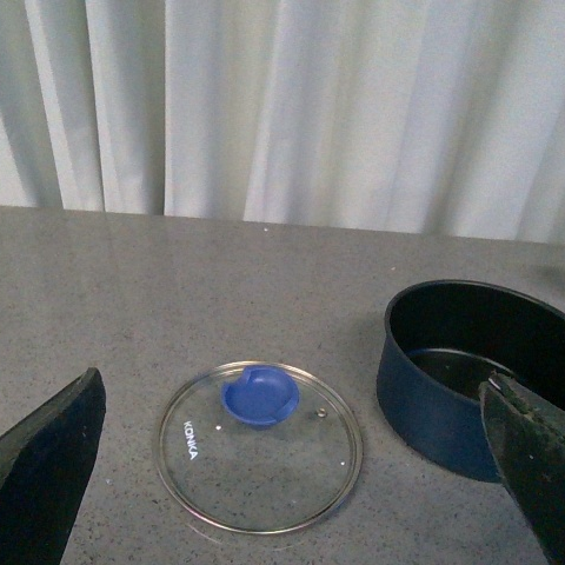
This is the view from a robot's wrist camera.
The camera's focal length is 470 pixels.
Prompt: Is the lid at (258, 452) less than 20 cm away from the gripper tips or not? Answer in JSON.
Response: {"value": false}

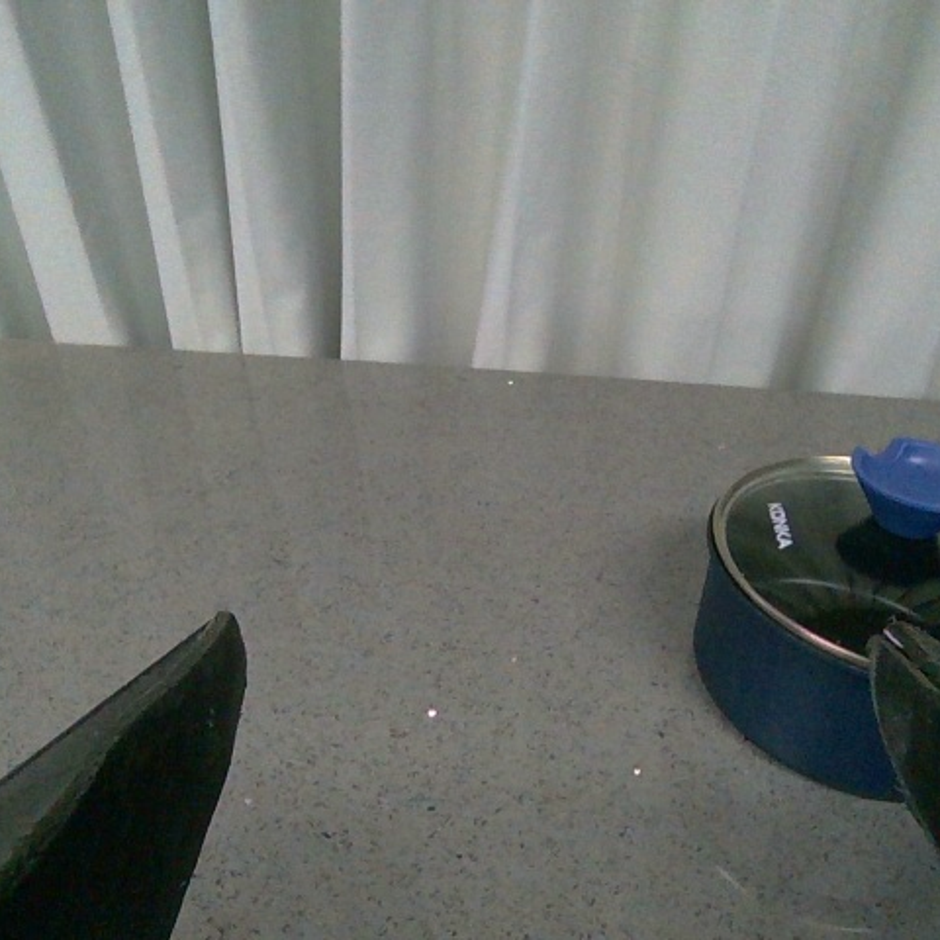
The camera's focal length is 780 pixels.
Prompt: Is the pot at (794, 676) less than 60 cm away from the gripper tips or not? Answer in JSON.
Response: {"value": true}

